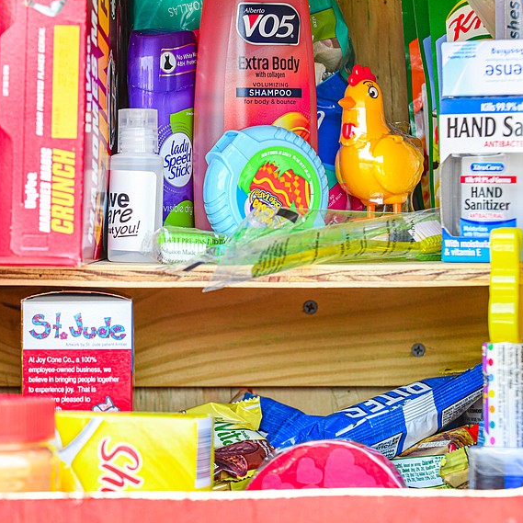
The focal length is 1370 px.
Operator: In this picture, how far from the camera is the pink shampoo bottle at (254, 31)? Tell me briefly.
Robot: Roughly 83.4 cm from the viewpoint.
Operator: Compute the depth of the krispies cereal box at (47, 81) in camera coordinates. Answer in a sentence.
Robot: The krispies cereal box at (47, 81) sits about 73.4 cm away.
